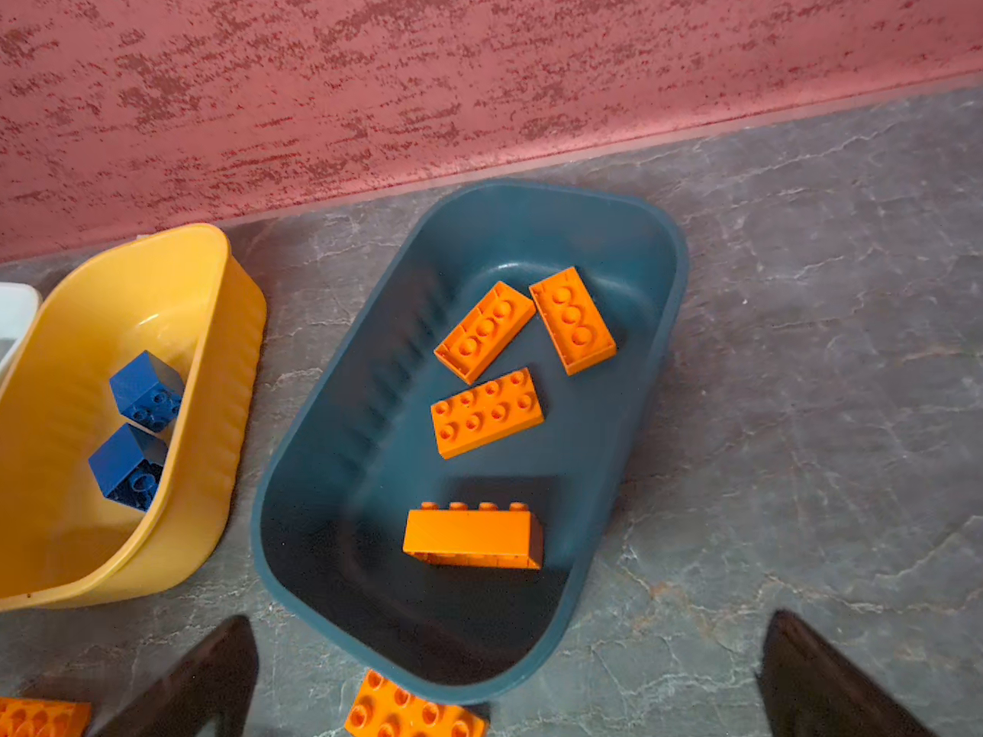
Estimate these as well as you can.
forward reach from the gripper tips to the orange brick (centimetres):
7.5
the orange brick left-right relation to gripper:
left
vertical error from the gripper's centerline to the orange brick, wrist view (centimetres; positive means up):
-16.4
